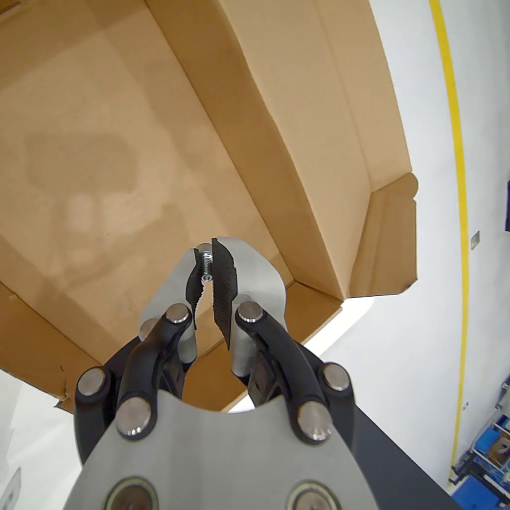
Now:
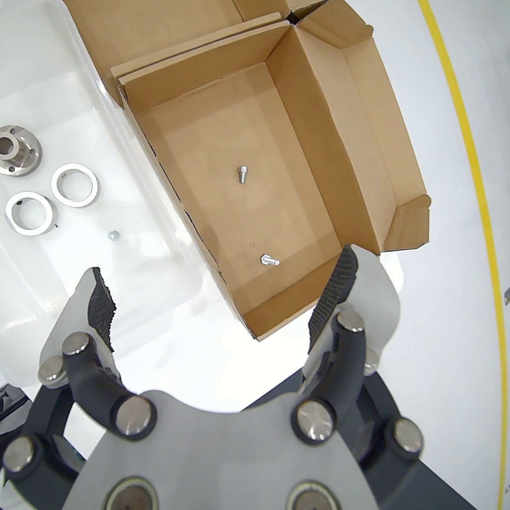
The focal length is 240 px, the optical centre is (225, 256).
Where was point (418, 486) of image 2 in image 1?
[383, 460]
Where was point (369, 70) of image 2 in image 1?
out of view
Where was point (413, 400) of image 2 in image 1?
[380, 345]
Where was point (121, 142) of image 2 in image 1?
out of view
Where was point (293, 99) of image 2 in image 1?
[179, 32]
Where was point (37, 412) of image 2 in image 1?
on the gripper
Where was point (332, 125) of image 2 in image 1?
[253, 90]
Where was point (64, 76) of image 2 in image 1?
out of view
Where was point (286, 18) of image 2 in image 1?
out of view
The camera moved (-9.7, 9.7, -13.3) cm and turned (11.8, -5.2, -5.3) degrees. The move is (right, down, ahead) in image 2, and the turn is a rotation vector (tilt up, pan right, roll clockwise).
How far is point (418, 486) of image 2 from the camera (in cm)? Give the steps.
Match in image 1: (383, 460)
Lens distortion: too large to triangulate
Depth ≈ 58.0 cm
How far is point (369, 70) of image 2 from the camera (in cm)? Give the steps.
Match in image 1: out of view, so can't triangulate
Depth ≈ 39.6 cm
